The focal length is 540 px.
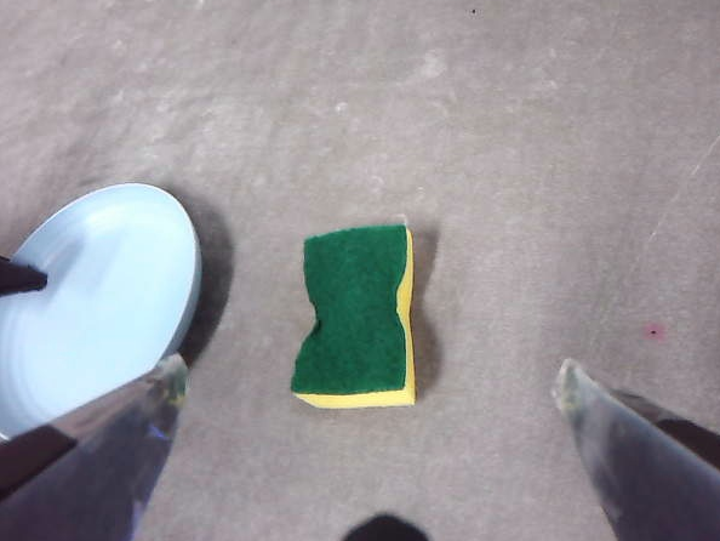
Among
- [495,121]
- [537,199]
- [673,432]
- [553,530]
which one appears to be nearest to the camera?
[673,432]

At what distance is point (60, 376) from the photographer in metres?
0.401

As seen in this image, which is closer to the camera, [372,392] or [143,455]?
[143,455]

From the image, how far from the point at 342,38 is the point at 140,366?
0.304 m

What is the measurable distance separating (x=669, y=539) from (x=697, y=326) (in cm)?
20.9

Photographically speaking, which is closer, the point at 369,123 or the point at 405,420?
the point at 405,420

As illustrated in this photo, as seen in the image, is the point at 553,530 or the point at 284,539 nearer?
the point at 553,530

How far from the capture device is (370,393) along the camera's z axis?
28.5 centimetres

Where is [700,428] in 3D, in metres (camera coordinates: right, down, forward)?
(0.061, 0.029, 0.097)

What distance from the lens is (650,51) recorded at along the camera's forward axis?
1.119 feet

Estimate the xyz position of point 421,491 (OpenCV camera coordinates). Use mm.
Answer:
(32, 115, 285)

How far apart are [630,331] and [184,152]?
1.220 feet

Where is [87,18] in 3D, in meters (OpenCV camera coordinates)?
(-0.311, -0.288, 0.638)

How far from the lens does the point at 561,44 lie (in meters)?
0.370

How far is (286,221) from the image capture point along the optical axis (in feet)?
1.303

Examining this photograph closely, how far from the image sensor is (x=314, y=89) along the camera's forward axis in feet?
1.461

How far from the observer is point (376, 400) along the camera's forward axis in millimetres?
293

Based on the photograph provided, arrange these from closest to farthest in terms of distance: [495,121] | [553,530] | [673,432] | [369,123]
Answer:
[673,432] → [553,530] → [495,121] → [369,123]

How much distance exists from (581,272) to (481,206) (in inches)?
2.91

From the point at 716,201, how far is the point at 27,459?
322 mm

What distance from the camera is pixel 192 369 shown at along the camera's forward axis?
37.3 centimetres

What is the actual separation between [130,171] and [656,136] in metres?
0.412

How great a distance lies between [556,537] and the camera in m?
0.254
